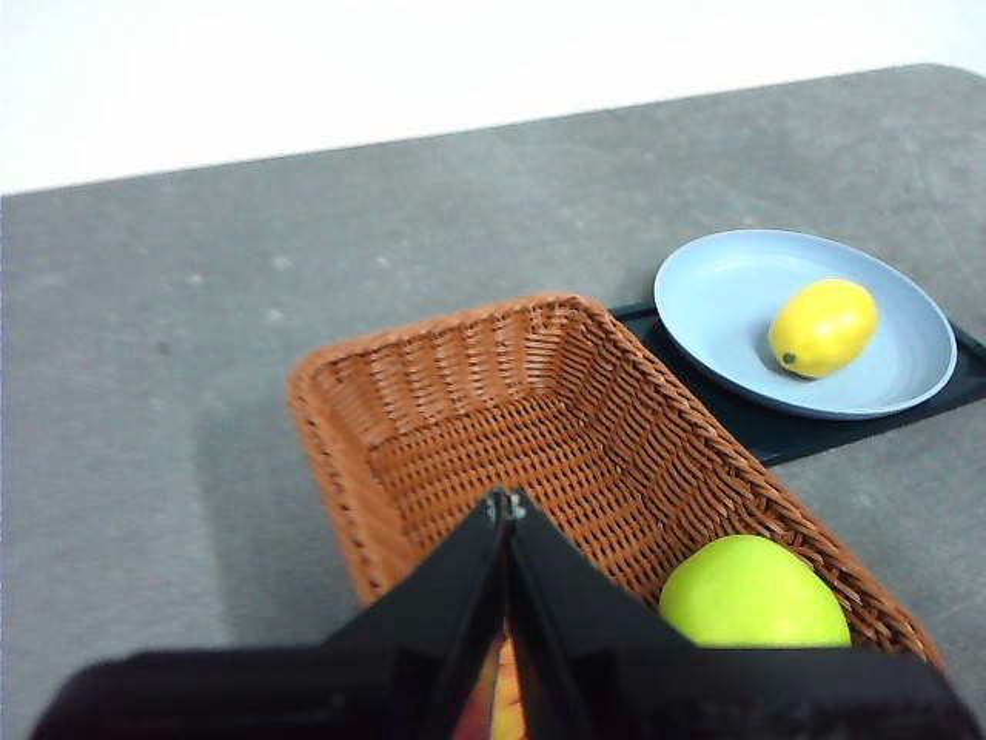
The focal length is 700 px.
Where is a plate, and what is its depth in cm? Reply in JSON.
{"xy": [724, 284], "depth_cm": 54.6}
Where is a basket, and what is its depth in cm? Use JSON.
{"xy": [532, 392], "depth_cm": 44.3}
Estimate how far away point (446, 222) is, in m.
0.62
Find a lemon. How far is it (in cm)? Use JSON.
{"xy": [823, 327], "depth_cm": 44.0}
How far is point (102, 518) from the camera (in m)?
0.37
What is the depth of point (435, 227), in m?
0.61
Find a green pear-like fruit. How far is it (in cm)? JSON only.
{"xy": [744, 592], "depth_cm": 26.1}
